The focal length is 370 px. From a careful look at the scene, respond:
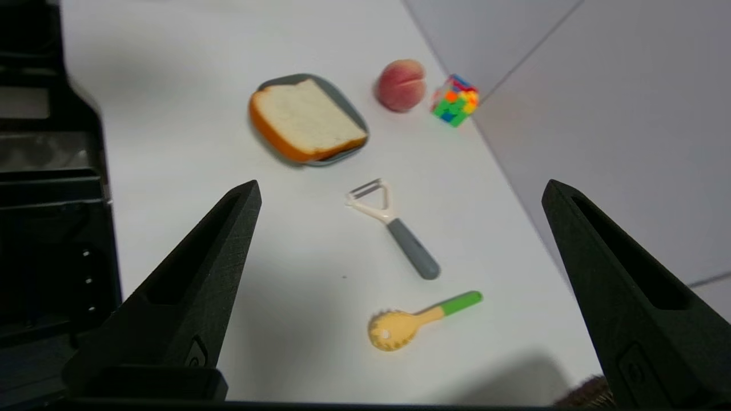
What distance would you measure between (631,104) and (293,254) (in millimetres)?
492

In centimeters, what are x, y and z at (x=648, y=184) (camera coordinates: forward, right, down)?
(50.5, 38.3, -3.5)

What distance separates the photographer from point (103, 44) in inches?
16.20

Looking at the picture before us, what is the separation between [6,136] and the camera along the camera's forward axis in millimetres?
340

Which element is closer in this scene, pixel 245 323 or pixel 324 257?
pixel 245 323

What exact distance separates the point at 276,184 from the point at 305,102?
0.113 meters

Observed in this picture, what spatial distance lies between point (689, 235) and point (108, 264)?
0.668 m

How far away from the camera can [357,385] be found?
1.185ft

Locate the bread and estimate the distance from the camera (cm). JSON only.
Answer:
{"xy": [305, 116], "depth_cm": 44.7}

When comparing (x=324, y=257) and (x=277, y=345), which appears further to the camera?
(x=324, y=257)

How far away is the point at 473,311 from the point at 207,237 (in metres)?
0.448

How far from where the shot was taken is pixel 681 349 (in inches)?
2.67

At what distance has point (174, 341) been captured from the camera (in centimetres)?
7.0

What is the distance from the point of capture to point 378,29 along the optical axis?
74.6 cm

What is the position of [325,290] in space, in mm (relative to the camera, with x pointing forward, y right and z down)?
(397, -46, 85)

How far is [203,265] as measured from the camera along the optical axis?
0.285 feet

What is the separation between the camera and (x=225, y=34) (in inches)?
20.34

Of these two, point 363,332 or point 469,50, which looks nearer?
point 363,332
